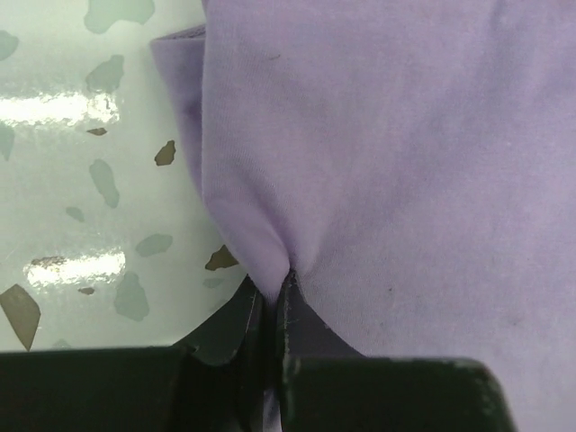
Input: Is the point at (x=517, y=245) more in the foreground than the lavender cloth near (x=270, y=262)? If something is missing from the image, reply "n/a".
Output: no
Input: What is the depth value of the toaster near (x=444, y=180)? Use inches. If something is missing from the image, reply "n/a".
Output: n/a
